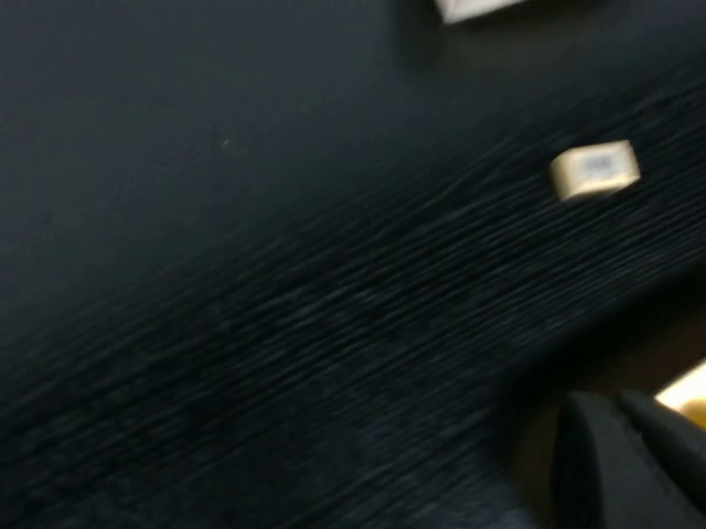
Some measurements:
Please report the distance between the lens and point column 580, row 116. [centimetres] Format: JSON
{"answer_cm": 36.5}

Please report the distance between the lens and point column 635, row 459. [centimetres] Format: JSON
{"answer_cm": 8.7}

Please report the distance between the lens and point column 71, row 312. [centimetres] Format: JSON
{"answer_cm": 31.1}

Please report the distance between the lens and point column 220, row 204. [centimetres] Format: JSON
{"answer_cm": 33.1}

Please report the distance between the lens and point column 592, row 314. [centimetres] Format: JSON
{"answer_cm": 34.1}

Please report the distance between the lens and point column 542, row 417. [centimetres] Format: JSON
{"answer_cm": 32.5}

